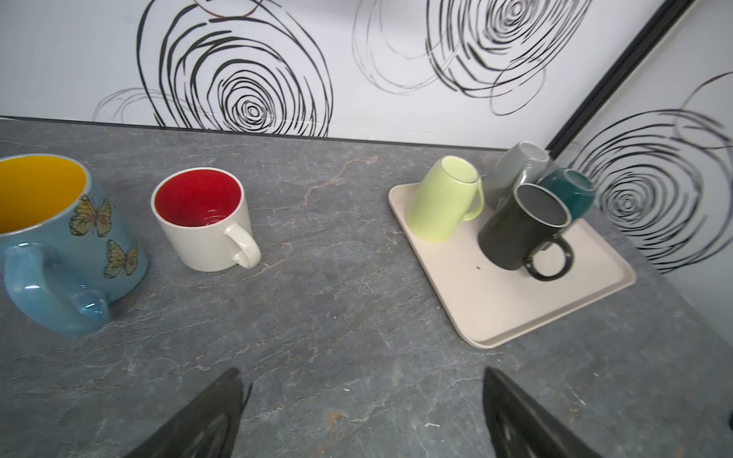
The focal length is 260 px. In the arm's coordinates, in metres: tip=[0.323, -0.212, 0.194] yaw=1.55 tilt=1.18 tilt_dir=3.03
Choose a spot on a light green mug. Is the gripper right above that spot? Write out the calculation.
Light green mug: pixel (449, 188)
Spot straight below the gripper: (318, 426)
Gap right in the picture ~ 0.136 m
Gap up in the picture ~ 0.235 m
Picture right, in the arm's axes = (cos(yaw), sin(yaw)) = (cos(1.55), sin(1.55)) = (0.021, 1.000)
Picture up, in the arm's axes = (-sin(yaw), cos(yaw)) = (-1.000, 0.021)
Move = gap right * picture right + gap up * picture up = 0.136 * (0.021, 1.000) + 0.235 * (-1.000, 0.021) = (-0.232, 0.141) m
Target = tip + move = (0.323, -0.212) + (-0.232, 0.141) = (0.091, -0.071) m
Length of the move = sqrt((-0.232)**2 + 0.141**2) = 0.271 m
Lined up (within 0.02 m)? 0.271 >= 0.02, so no
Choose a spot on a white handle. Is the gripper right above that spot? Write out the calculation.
White handle: pixel (248, 256)
Spot straight below the gripper: (318, 426)
Gap right in the picture ~ -0.094 m
Gap up in the picture ~ 0.132 m
Picture right, in the arm's axes = (cos(yaw), sin(yaw)) = (cos(1.55), sin(1.55)) = (0.021, 1.000)
Picture up, in the arm's axes = (-sin(yaw), cos(yaw)) = (-1.000, 0.021)
Move = gap right * picture right + gap up * picture up = -0.094 * (0.021, 1.000) + 0.132 * (-1.000, 0.021) = (-0.134, -0.091) m
Target = tip + move = (0.323, -0.212) + (-0.134, -0.091) = (0.189, -0.303) m
Length of the move = sqrt((-0.134)**2 + (-0.091)**2) = 0.162 m
Lined up (within 0.02 m)? 0.162 >= 0.02, so no
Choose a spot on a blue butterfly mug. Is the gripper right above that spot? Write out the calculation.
Blue butterfly mug: pixel (72, 256)
Spot straight below the gripper: (318, 426)
Gap right in the picture ~ -0.214 m
Gap up in the picture ~ 0.095 m
Picture right, in the arm's axes = (cos(yaw), sin(yaw)) = (cos(1.55), sin(1.55)) = (0.021, 1.000)
Picture up, in the arm's axes = (-sin(yaw), cos(yaw)) = (-1.000, 0.021)
Move = gap right * picture right + gap up * picture up = -0.214 * (0.021, 1.000) + 0.095 * (-1.000, 0.021) = (-0.099, -0.212) m
Target = tip + move = (0.323, -0.212) + (-0.099, -0.212) = (0.224, -0.424) m
Length of the move = sqrt((-0.099)**2 + (-0.212)**2) = 0.234 m
Lined up (within 0.02 m)? 0.234 >= 0.02, so no
